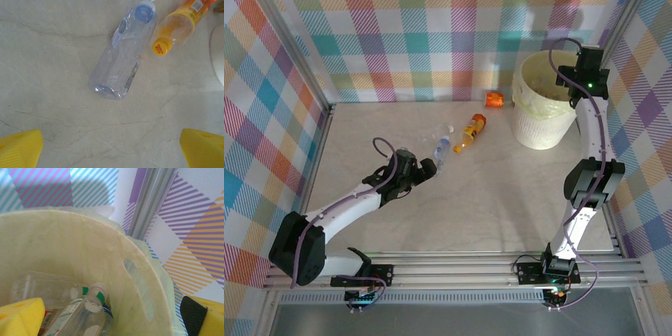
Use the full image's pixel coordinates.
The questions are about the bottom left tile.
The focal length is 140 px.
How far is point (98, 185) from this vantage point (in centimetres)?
26.0

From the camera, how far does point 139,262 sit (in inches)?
6.91

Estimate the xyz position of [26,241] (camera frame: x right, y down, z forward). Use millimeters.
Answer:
(-130, -17, 211)

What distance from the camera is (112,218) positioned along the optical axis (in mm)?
339

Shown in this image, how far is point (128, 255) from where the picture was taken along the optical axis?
18.8cm

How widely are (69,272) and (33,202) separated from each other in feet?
0.49

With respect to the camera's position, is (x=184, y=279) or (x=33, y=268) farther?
(x=184, y=279)

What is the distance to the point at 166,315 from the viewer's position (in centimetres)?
13.4

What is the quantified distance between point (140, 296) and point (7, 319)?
0.16 m

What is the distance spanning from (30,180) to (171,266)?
320 millimetres

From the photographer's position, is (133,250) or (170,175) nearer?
(133,250)

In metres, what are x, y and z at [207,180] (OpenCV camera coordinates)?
(0.145, -0.109, 0.205)

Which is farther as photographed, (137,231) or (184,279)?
(137,231)

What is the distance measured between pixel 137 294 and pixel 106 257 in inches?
2.93

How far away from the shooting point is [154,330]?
5.81 inches

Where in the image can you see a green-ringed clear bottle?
[79,316]

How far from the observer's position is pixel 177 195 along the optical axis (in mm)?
259

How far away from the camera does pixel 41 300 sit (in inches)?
3.57
